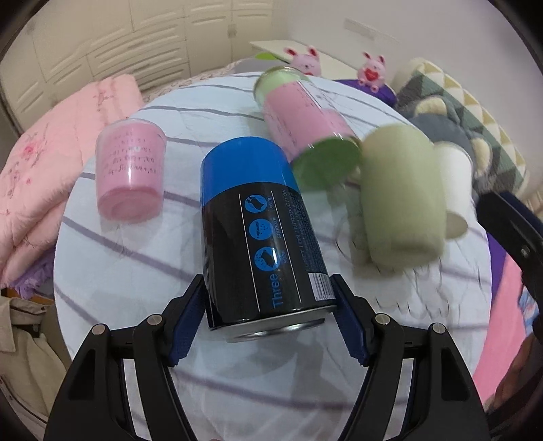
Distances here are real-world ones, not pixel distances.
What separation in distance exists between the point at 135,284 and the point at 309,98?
201mm

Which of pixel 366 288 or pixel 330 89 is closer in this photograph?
pixel 366 288

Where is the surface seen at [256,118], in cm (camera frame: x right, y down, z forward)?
(-1.2, -12.2, 22.2)

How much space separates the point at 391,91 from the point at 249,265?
0.981 m

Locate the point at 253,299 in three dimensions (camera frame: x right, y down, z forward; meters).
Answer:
(-0.005, 0.029, 0.076)

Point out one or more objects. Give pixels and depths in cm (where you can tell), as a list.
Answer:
- striped white cloth [118, 271]: 13.3 cm
- folded pink quilt [40, 176]
- pink plastic cup [130, 173]: 11.9 cm

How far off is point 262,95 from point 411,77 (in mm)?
878

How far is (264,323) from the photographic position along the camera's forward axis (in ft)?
0.251

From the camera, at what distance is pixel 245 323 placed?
0.074m

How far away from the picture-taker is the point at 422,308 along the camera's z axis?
134 millimetres

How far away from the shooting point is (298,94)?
0.153 metres

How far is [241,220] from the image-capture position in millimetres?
93

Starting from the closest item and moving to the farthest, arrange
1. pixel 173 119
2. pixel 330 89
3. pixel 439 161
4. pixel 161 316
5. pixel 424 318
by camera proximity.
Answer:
pixel 161 316, pixel 424 318, pixel 439 161, pixel 173 119, pixel 330 89

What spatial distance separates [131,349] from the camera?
0.058 metres

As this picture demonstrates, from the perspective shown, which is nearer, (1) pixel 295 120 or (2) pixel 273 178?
(2) pixel 273 178

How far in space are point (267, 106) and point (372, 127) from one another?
161 millimetres

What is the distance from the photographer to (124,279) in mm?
131

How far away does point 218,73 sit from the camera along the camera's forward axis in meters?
1.105
